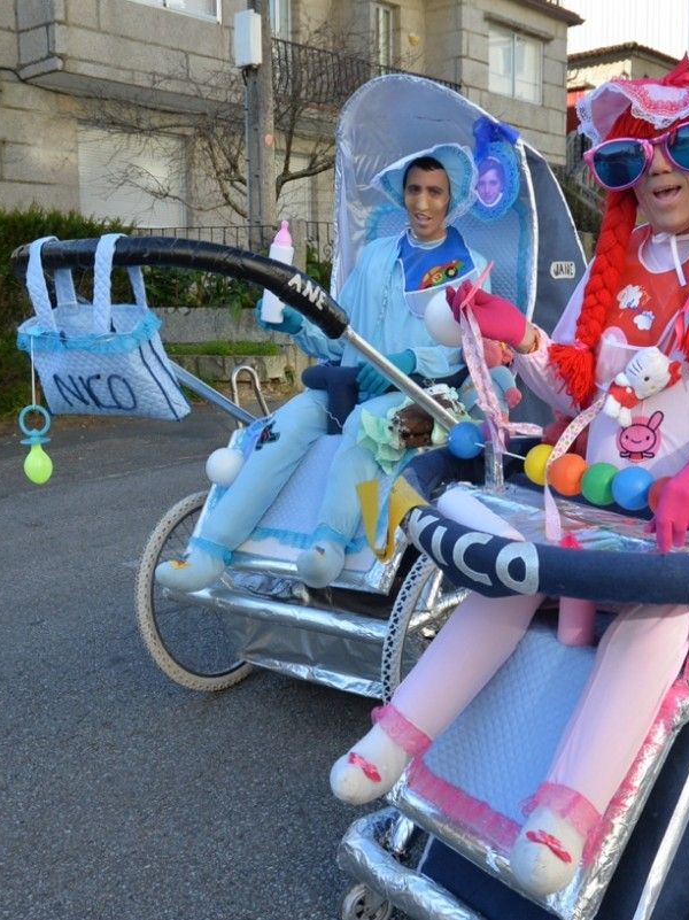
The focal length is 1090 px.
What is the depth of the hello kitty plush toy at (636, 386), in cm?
250.0
